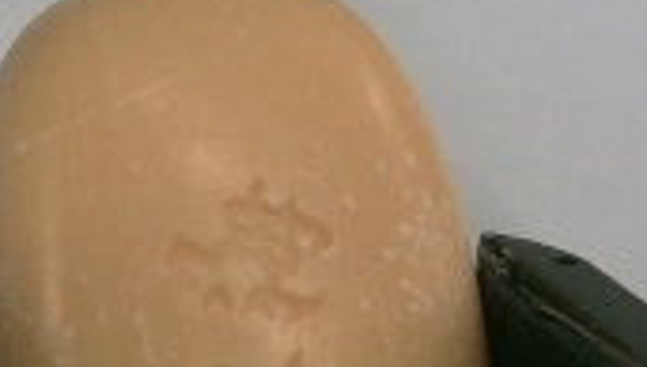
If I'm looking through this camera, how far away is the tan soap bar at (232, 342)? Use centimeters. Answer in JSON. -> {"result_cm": 7.5}
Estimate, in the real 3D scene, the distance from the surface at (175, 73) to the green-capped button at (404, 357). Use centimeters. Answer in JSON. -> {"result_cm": null}
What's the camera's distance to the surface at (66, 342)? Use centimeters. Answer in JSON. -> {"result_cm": 7.4}
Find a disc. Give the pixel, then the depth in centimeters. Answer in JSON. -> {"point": null, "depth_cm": null}
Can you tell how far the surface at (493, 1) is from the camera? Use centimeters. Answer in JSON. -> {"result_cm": 23.5}
